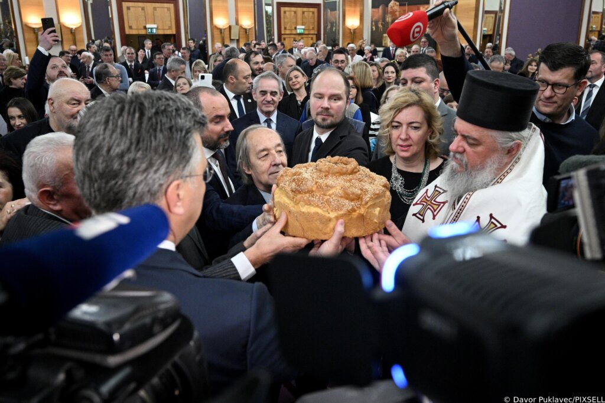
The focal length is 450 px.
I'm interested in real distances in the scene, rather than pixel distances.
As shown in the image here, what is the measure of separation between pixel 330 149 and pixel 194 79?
5.88 m

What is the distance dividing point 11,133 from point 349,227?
128 inches

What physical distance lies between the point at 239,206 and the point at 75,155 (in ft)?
4.28

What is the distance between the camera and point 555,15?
41.9ft

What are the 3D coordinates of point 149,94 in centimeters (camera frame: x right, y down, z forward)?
(-40, -28, 117)

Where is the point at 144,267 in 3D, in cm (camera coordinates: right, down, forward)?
(-41, 17, 115)

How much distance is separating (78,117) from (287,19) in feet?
61.0

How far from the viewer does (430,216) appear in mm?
2066

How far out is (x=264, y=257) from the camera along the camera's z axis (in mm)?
1762

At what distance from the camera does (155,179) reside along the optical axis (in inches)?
43.9

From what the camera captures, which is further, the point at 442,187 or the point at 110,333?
the point at 442,187

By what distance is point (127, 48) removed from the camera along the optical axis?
36.8ft

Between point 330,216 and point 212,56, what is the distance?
954 cm

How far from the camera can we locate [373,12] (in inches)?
802

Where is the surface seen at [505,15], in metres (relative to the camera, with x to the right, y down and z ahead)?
(6.42, -5.89, 14.10)

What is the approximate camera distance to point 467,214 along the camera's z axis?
180 centimetres

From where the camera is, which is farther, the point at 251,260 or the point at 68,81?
the point at 68,81

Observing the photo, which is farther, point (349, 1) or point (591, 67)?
point (349, 1)

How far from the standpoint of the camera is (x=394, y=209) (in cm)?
261

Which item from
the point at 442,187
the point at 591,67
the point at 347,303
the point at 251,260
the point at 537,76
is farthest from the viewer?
the point at 591,67

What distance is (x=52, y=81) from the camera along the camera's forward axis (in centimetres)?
659

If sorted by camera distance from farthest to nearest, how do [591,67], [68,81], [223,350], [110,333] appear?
[591,67], [68,81], [223,350], [110,333]

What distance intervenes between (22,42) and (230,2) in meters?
8.04
